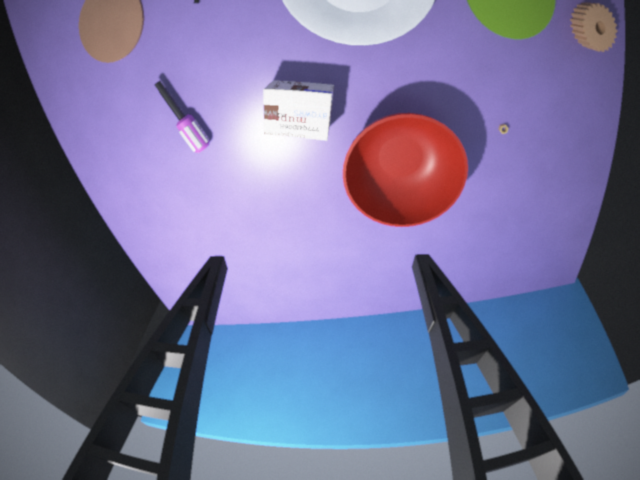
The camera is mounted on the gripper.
Of the surface at <120, 89> and the gear @ <587, 24>, the more remote from the camera is the surface at <120, 89>.
Of the bowl @ <405, 170> and the surface at <562, 267>, the more remote from the camera is the surface at <562, 267>.
The nut @ <505, 130> is at a depth of 29.5 cm.
The camera is separated from the coaster @ <110, 28> by 24.7 cm.
The estimated depth of the screwdriver @ <185, 123> from the camera is 30.7 cm.
Of the box @ <297, 109> and the surface at <255, 146>, the camera is closer to the box @ <297, 109>.
